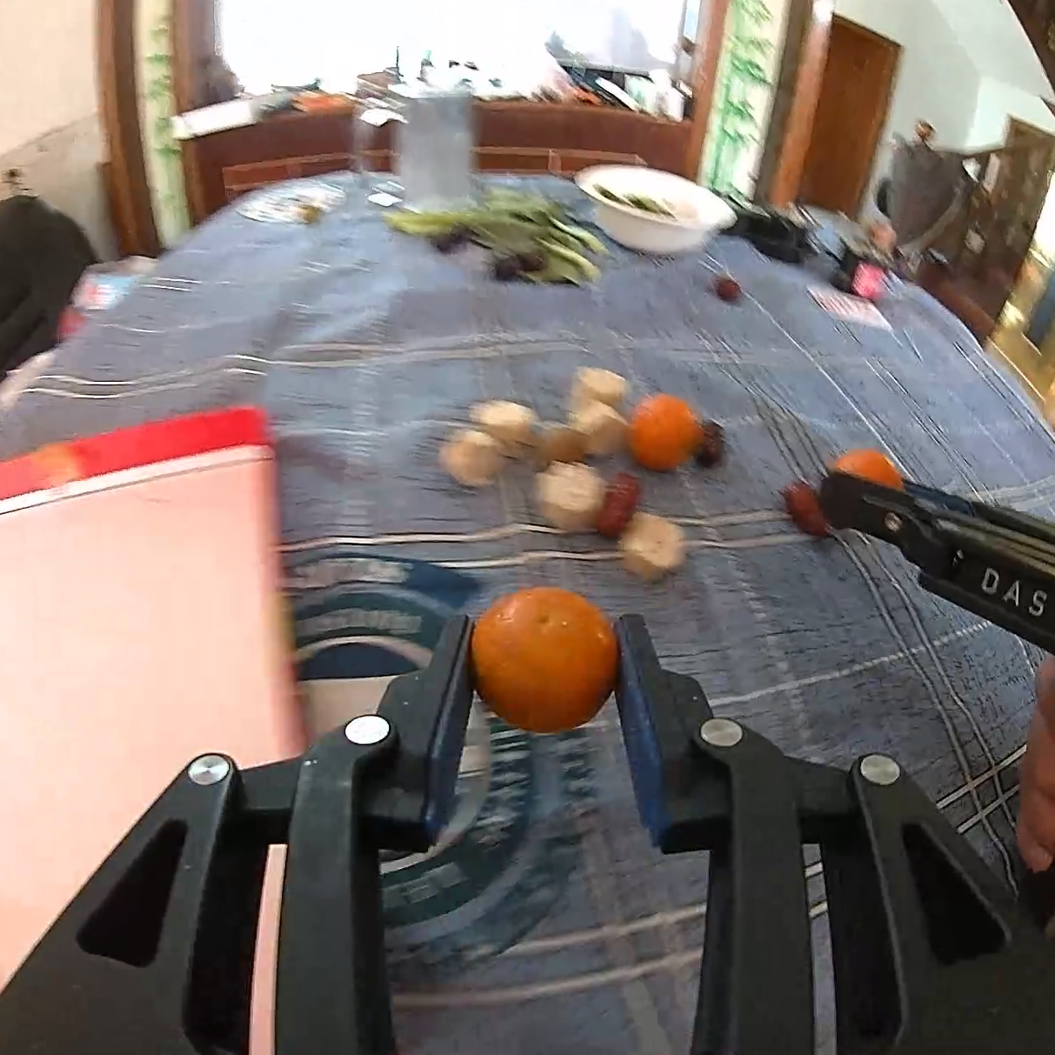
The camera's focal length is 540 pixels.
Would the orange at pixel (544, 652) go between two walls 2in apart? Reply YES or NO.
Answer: YES
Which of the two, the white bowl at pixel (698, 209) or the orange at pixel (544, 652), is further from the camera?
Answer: Between the white bowl at pixel (698, 209) and the orange at pixel (544, 652), the greater distance from the camera belongs to the white bowl.
